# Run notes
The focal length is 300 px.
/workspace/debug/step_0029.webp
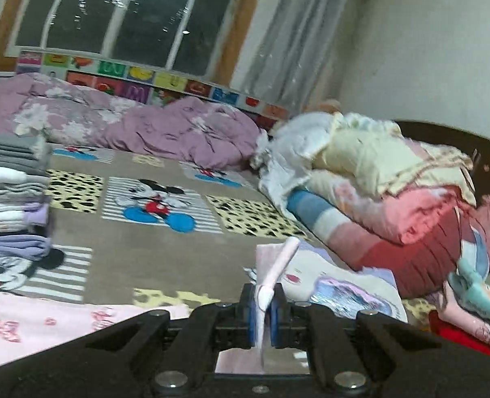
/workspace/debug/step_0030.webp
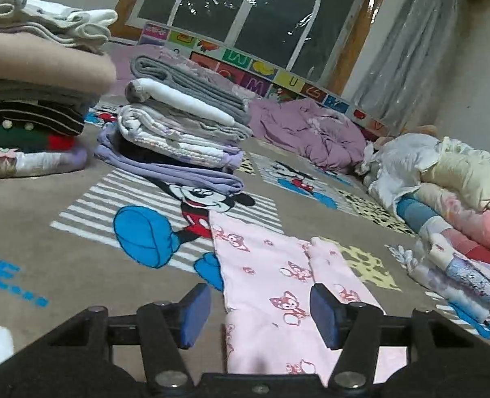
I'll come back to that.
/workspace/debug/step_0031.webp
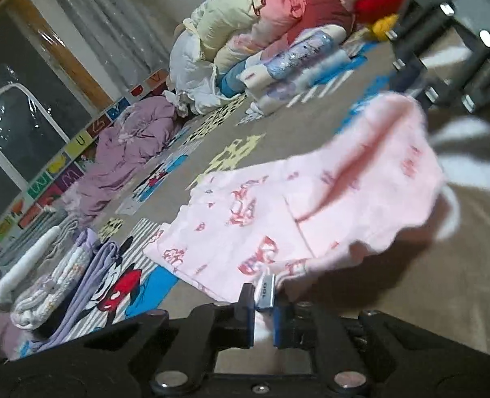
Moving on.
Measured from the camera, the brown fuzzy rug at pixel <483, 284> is 0.4 feet away.
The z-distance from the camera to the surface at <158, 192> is 2.3 feet.
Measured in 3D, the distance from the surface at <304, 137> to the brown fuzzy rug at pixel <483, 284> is 1.0 feet.
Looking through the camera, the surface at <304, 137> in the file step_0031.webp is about 1.2 feet away.
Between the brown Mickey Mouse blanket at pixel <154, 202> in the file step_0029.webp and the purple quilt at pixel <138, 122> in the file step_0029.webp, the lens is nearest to the brown Mickey Mouse blanket.
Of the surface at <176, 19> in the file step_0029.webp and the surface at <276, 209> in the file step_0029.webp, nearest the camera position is the surface at <276, 209> in the file step_0029.webp.
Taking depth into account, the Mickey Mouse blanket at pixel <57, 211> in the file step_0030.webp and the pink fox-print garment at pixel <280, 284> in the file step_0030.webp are 0.9 feet apart.
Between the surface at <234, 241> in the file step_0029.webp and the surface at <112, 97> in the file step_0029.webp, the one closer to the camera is the surface at <234, 241> in the file step_0029.webp.
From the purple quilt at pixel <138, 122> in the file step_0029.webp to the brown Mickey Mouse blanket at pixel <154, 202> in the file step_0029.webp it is 2.3 feet.
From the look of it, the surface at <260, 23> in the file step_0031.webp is 2.6 feet from the camera.
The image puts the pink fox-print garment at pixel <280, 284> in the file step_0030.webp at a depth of 1.1 feet.
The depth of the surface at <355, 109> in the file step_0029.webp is 5.7 feet.
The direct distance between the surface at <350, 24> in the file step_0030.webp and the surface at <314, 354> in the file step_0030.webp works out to 6.8 feet.
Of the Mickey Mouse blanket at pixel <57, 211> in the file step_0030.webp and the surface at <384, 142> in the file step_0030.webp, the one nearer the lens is the Mickey Mouse blanket at pixel <57, 211> in the file step_0030.webp.
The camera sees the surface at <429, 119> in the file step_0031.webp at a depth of 0.8 feet.
